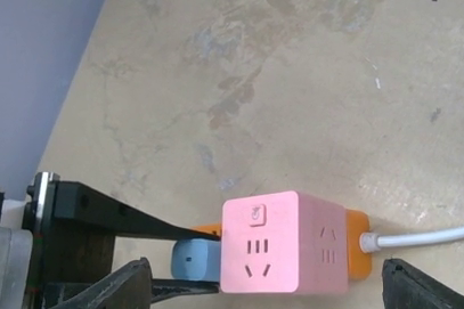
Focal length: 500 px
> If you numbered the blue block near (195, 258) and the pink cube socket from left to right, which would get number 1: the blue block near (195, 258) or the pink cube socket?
the blue block
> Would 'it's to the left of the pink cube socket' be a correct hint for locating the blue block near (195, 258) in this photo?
yes
